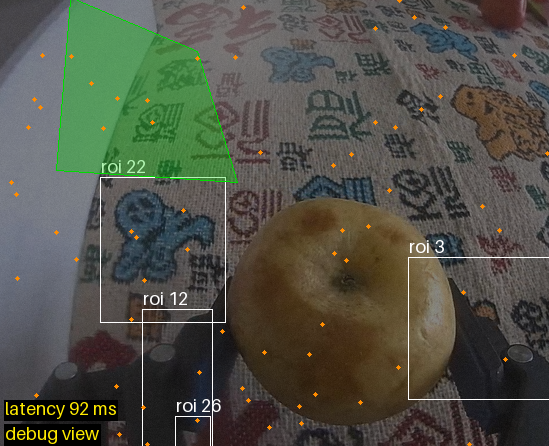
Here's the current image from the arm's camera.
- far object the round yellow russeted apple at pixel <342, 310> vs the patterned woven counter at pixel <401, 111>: the patterned woven counter
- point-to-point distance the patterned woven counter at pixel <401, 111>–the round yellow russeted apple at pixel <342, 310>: 8 inches
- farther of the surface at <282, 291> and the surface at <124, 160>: the surface at <124, 160>
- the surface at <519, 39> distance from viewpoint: 13 inches
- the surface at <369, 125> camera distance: 9 inches
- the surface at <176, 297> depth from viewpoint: 7 inches
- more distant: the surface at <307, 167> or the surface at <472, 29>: the surface at <472, 29>
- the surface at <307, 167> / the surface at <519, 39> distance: 15 inches
